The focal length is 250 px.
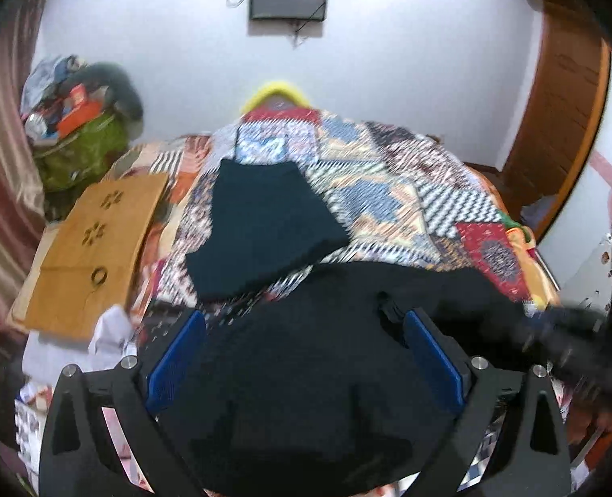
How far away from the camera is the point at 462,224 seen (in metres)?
0.46

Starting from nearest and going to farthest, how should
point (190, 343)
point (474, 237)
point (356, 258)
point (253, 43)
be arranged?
point (190, 343)
point (356, 258)
point (474, 237)
point (253, 43)

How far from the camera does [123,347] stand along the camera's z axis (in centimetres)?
31.1

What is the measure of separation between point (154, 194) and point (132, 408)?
0.64 meters

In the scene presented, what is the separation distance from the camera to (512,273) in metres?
0.39

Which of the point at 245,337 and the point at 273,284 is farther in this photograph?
the point at 273,284

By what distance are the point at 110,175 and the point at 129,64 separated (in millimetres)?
876

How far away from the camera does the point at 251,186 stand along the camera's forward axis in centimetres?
49.7

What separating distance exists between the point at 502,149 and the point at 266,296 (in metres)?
2.63

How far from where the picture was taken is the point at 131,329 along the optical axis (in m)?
0.34

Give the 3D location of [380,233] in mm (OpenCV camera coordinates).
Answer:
(113, -22, 365)

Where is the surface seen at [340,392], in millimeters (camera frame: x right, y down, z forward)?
(31, 129, 193)

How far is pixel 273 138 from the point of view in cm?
61.8

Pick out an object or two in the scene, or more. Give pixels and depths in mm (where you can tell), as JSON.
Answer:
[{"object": "patchwork quilt", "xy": [384, 200], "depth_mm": 435}, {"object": "brown paper bag", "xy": [90, 248]}, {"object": "wooden door", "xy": [560, 123]}, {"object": "folded dark teal garment", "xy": [259, 228], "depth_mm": 422}]

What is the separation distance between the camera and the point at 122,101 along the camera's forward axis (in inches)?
36.50

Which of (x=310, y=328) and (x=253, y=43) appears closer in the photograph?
(x=310, y=328)

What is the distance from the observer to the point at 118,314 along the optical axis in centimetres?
31.7

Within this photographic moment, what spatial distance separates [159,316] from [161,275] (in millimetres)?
69
